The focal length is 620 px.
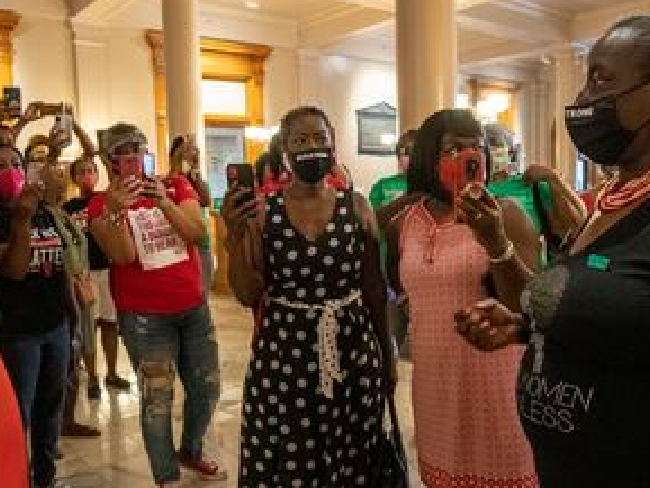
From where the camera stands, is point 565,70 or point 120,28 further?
point 565,70

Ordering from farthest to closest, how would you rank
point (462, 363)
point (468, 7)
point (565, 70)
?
1. point (565, 70)
2. point (468, 7)
3. point (462, 363)

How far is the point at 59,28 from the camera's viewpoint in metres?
8.10

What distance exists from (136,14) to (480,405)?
8.24 m

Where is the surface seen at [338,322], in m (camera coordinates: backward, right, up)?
(-1.90, 0.04, -0.24)

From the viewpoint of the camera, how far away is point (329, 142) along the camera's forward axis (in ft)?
6.20

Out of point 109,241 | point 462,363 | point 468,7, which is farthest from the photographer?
point 468,7

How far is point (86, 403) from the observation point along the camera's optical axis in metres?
4.25

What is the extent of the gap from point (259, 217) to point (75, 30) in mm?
7447

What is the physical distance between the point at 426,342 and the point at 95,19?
25.8 feet

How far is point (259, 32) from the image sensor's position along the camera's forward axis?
9.75m

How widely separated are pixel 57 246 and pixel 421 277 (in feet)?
5.81

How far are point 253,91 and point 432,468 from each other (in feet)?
28.4

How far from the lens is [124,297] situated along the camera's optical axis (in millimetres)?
2738

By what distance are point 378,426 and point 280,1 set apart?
27.0 ft

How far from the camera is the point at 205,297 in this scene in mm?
2936

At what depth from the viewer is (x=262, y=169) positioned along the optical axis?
8.60ft

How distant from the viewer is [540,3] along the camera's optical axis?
9.32 metres

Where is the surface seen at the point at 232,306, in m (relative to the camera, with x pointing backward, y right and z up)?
(-7.55, -1.11, -0.76)

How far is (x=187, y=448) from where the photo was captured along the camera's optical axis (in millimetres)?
3100

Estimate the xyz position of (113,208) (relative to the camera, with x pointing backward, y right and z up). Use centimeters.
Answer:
(-262, -88, 15)

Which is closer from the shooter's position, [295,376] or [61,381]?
[295,376]

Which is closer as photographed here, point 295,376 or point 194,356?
point 295,376
